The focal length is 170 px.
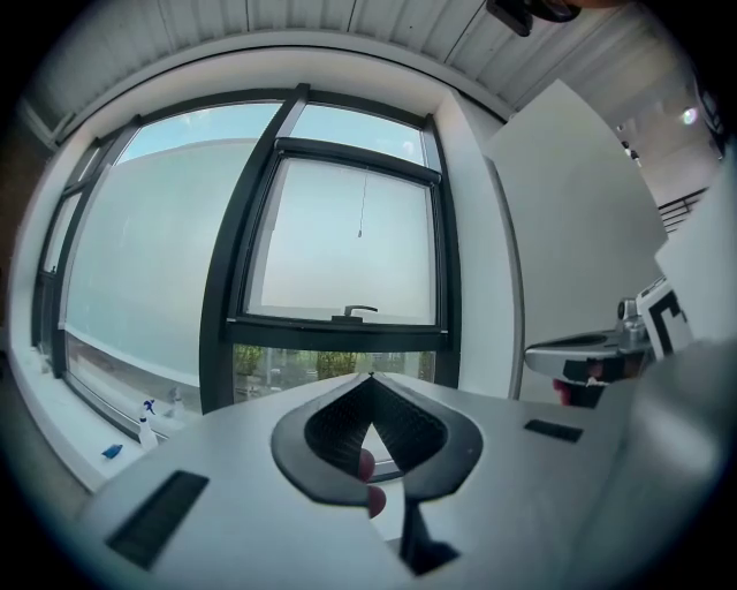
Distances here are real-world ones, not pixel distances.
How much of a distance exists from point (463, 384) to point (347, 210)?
905 mm

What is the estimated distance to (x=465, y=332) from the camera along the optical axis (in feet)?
2.168

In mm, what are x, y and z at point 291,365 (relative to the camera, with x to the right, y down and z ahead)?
(-297, 280, 607)

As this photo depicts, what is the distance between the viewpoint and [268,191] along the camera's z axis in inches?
23.62

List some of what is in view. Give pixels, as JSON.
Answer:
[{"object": "cord", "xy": [361, 233]}]

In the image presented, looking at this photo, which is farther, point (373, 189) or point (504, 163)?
point (373, 189)

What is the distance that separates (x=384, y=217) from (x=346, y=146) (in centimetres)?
38.6

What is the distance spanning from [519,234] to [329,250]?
68.4 centimetres

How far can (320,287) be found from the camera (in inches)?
25.81

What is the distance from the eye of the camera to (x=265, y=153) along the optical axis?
54.6 cm

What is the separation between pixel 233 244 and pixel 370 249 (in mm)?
527

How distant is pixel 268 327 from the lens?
0.529 metres

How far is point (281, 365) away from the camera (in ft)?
1.953

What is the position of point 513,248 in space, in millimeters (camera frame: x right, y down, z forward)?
(477, -149, 472)

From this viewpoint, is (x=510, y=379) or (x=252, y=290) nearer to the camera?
(x=510, y=379)

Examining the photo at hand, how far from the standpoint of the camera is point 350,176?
76.3 cm

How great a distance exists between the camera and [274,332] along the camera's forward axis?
534 millimetres
